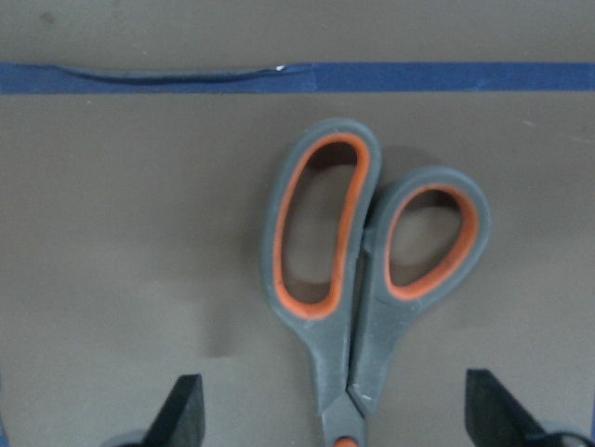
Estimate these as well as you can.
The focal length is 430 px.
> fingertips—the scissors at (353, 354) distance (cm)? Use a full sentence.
From the end effector fingertips to the scissors at (353, 354) it is 1.3 centimeters.
